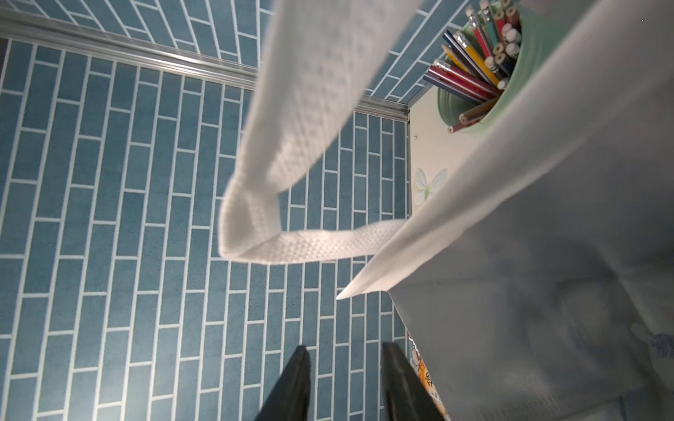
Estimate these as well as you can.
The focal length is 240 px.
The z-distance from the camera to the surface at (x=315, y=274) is 579 millimeters.
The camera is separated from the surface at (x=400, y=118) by 687 millimeters.
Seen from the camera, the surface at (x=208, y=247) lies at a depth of 509 millimeters.
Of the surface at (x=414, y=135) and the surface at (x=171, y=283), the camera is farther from the surface at (x=414, y=135).
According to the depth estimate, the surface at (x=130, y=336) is 452 millimeters from the camera.
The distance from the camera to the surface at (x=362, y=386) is 590 millimeters.
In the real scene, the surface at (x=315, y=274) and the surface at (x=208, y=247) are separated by 244 millimeters, point to point.
